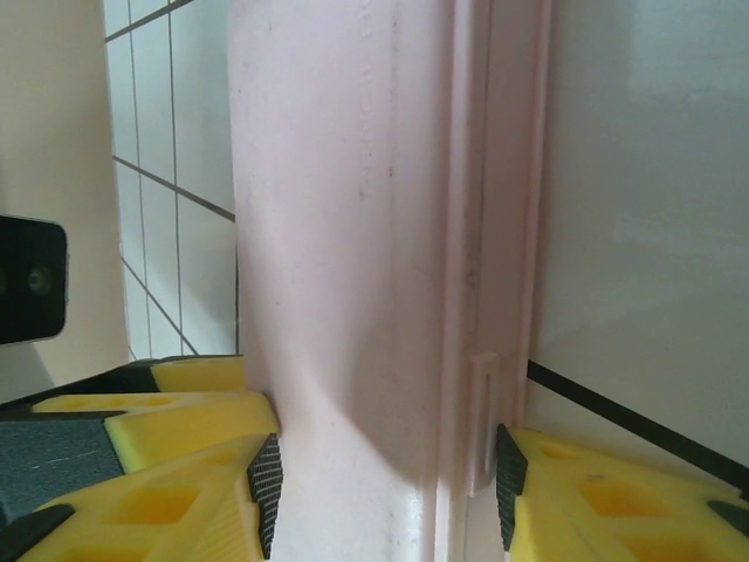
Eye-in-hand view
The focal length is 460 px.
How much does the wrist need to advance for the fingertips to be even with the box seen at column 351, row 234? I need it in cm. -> 2.3 cm
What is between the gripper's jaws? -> A pale pink plastic case
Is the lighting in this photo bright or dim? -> Dim
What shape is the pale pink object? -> It is a long rectangular shape with straight edges.
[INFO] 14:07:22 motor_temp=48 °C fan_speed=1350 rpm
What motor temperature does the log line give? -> The log line gives a motor temperature of 48 °C.
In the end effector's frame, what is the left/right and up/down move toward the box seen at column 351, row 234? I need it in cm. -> Left: 0.7 cm, up: 3.9 cm
